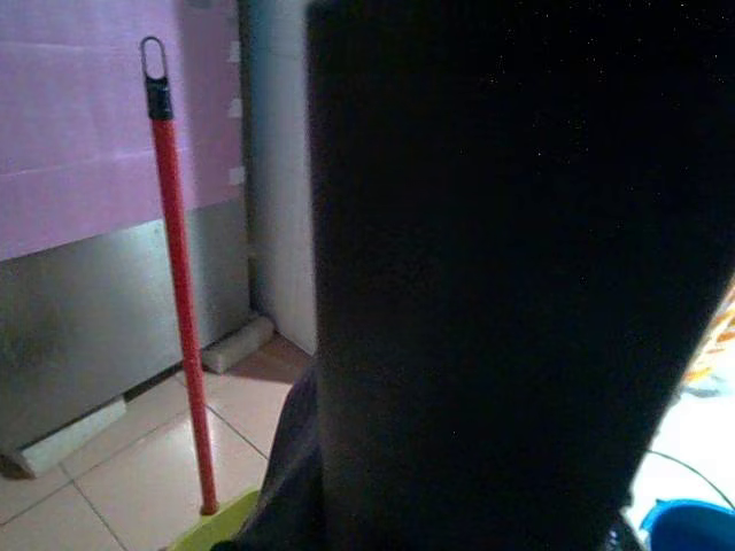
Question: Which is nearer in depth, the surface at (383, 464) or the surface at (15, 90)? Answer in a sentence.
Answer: It looks like the surface at (383, 464) is nearer.

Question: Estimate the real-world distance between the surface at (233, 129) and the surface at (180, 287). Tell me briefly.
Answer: Best guess: 51 centimeters.

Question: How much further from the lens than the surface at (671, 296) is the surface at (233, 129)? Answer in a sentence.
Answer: The surface at (233, 129) sits 91 centimeters further back.

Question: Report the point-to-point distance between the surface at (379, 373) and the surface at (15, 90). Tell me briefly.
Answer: 81 centimeters or so.

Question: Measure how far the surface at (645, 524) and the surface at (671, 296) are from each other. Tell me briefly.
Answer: Roughly 90 centimeters in a straight line.

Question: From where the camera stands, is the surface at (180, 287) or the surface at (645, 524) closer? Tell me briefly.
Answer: Closer: the surface at (180, 287)

